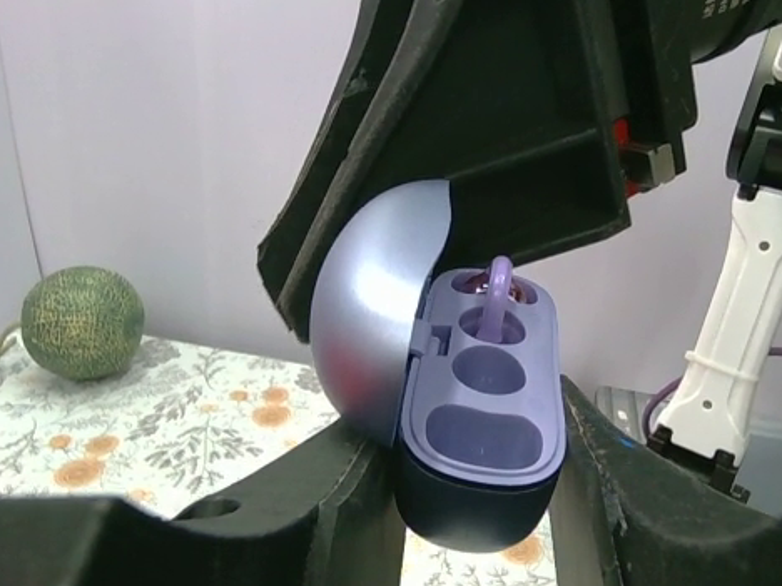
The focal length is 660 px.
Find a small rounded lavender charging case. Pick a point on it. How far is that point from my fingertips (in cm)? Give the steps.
Where the fingertips would meet: at (478, 386), depth ≈ 14.9 cm
Small rounded lavender charging case: at (440, 368), depth ≈ 11.2 cm
Ahead = object depth - fingertip depth = 11.2 - 14.9 = -3.7 cm
Right of the fingertips ≈ -0.6 cm
Down from the fingertips ≈ -0.7 cm
Straight-line distance = √(ahead² + right² + down²) = √((-3.7)² + (-0.6)² + (-0.7)²) = 3.8 cm
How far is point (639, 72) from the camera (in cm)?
14.4
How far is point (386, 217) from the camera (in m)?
0.114
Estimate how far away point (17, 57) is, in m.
0.743
